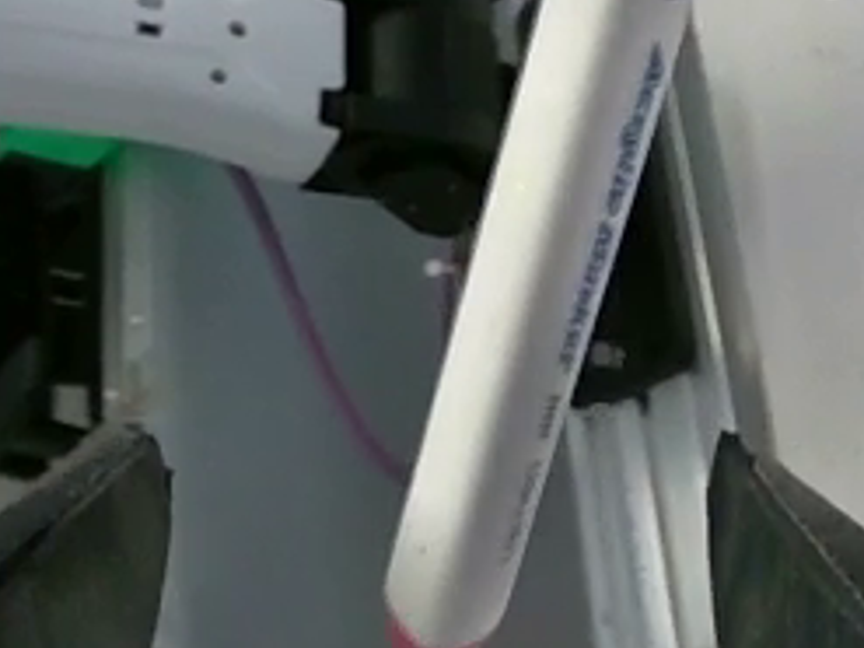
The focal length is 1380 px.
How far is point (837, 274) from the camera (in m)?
0.486
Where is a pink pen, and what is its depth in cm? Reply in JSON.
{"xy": [613, 22], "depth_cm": 11.8}
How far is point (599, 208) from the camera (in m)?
0.126
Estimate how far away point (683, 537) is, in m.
0.524
